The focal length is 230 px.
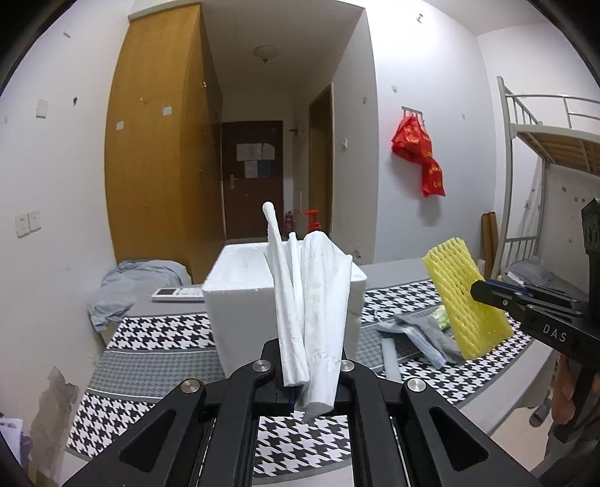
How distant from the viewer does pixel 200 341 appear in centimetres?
37.5

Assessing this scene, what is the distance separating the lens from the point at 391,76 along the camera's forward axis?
1.165 meters

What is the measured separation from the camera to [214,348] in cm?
36.1

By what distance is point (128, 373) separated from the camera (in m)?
0.268

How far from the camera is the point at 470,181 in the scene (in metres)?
1.612

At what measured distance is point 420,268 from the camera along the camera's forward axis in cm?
68.6

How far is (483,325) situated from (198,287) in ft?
1.909

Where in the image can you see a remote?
[178, 294]

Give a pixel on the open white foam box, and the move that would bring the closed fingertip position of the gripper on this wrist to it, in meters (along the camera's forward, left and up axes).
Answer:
(240, 289), offset (0.094, 0.061, 0.007)

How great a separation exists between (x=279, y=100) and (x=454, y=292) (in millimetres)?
4218

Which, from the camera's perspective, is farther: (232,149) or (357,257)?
(232,149)

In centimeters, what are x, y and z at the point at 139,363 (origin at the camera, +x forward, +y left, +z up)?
(29.8, 28.1, -17.7)

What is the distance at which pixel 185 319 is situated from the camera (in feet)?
1.430

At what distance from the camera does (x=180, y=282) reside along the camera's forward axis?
1.283m

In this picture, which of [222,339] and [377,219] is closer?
[222,339]

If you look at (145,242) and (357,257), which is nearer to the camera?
(145,242)

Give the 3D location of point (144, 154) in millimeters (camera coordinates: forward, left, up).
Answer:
(1092, 989, 671)

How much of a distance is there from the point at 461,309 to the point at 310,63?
10.482 feet

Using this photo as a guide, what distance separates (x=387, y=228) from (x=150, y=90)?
1914 mm

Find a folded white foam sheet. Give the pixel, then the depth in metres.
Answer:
[311, 300], 0.091 metres

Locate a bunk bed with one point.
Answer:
[544,150]
